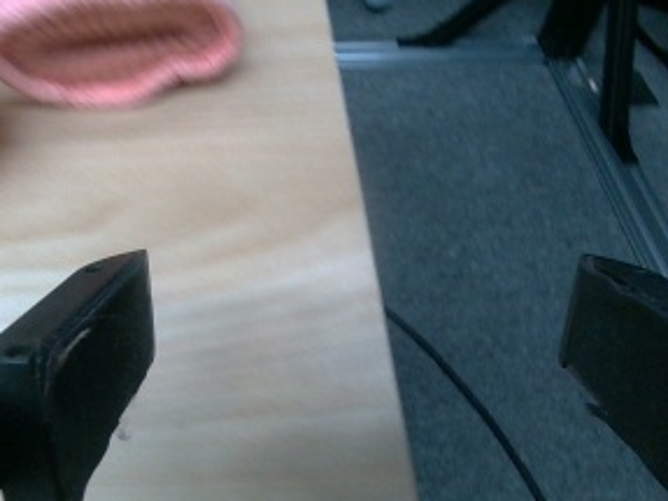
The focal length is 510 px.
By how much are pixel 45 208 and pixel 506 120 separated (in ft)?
3.576

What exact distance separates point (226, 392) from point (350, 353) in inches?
1.57

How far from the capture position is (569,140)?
110.3 centimetres

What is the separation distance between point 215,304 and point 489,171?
3.133ft

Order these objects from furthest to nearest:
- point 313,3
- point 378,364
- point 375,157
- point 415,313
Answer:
point 375,157 > point 415,313 > point 313,3 > point 378,364

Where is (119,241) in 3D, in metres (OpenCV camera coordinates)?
(-0.077, -0.003, 0.179)

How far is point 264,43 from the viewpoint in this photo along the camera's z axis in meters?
0.247

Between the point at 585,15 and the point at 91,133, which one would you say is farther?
the point at 585,15

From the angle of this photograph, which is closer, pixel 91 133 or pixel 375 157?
pixel 91 133

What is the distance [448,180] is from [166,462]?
940 millimetres

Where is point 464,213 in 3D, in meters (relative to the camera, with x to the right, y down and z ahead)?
(0.245, -0.070, 0.972)

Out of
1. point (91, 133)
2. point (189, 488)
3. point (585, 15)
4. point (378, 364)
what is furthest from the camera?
point (585, 15)

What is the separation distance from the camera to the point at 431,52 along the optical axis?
1247 mm

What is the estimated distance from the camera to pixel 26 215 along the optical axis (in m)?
0.183

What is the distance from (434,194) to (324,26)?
0.763 meters

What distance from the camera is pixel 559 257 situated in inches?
36.62

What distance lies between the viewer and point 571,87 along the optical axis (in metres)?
1.197

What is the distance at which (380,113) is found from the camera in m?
1.113

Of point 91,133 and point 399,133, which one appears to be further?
point 399,133

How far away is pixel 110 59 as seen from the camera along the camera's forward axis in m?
0.205

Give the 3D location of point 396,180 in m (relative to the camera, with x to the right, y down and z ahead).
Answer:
(0.122, -0.137, 1.008)

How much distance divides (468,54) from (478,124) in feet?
0.800

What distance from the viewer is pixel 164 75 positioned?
0.214m
